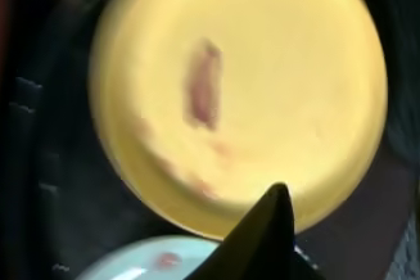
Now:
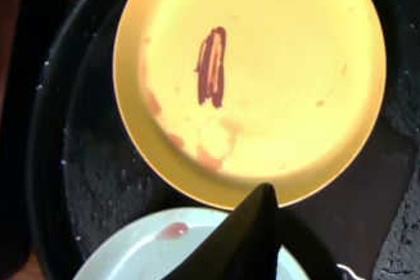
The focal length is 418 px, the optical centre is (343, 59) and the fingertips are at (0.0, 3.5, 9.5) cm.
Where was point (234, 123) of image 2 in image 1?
[228, 147]
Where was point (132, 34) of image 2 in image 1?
[119, 54]
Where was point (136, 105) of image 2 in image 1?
[125, 128]
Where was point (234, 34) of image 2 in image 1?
[229, 55]
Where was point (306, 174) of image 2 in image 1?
[302, 201]
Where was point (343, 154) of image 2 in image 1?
[343, 181]
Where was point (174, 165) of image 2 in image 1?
[163, 190]
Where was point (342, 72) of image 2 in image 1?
[341, 95]
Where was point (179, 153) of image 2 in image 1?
[169, 178]
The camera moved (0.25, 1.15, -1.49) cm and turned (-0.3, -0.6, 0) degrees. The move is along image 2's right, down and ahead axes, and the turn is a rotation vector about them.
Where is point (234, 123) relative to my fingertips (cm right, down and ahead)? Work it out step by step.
In image 1: (228, 147)
Lens distortion: small
Corrected for the turn = (228, 147) rotated by (0.3, 0.6, 0) degrees = (233, 144)
Disparity in y = 144 - 123 = 21 px
Pixels from centre = 144 - 59 = 85 px
Depth = (focal length * move down - pixels from centre * move ahead) / disparity = (418 * 1.15 - 85 * (-1.49)) / 21 = (480.7 - (-126.65)) / 21 = 607.35 / 21 = 28.9 cm
Right of the camera = (x - centre x) * depth / focal length = (234 - 343) * 28.9 / 418 = -7.5 cm
Down from the camera = (y - centre y) * depth / focal length = (123 - 59) * 28.9 / 418 = 4.4 cm
Offset = (right, down, depth) - fingertips = (-7.5, 4.4, 28.9) - (0.0, 3.5, 9.5) = (-7.5, 0.9, 19.4) cm
Between the fingers? no
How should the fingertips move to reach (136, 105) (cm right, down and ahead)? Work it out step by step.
In image 1: (125, 128)
Lens distortion: small
Corrected for the turn = (125, 128) rotated by (0.3, 0.6, 0) degrees = (131, 125)
Disparity in y = 125 - 105 = 20 px
Pixels from centre = 125 - 59 = 66 px
Depth = (focal length * move down - pixels from centre * move ahead) / disparity = (418 * 1.15 - 66 * (-1.49)) / 20 = (480.7 - (-98.34)) / 20 = 579.04 / 20 = 29.0 cm
Right of the camera = (x - centre x) * depth / focal length = (136 - 343) * 29.0 / 418 = -14.4 cm
Down from the camera = (y - centre y) * depth / focal length = (105 - 59) * 29.0 / 418 = 3.2 cm
Offset = (right, down, depth) - fingertips = (-14.4, 3.2, 29.0) - (0.0, 3.5, 9.5) = (-14.4, -0.3, 19.5) cm
Between the fingers? no
